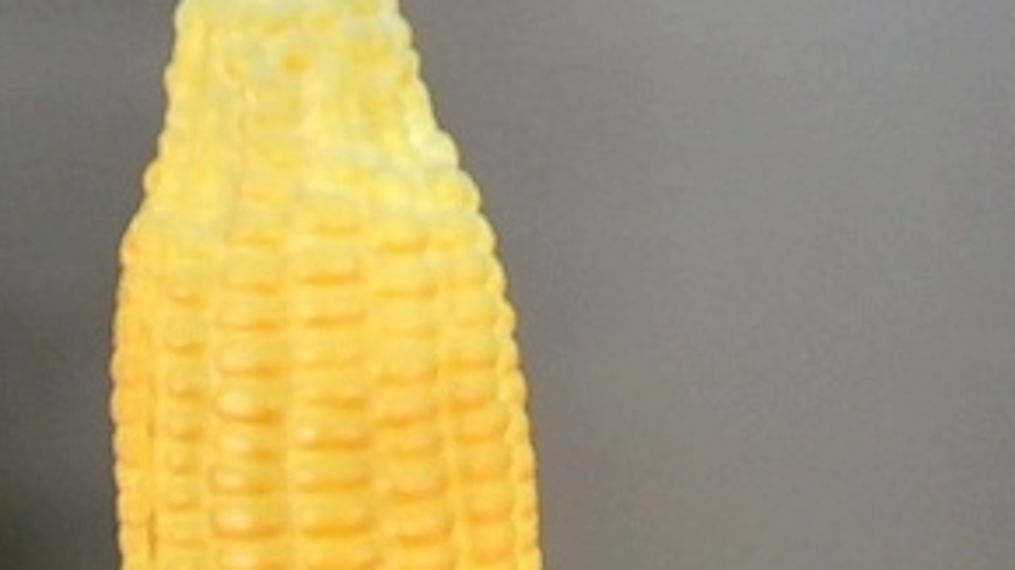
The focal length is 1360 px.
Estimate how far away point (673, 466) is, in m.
0.413
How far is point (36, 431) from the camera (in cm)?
42.2
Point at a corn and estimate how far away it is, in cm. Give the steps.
Location: (323, 403)
Endpoints: (116, 460), (528, 436)
Size in the image = √((528 − 116)² + (460 − 436)²) = 413 px
Real size ≈ 4.1 cm
Depth = focal length × real size ÷ size in the image = 1360 × 4.1 ÷ 413 = 13.5 cm
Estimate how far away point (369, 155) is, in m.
0.129
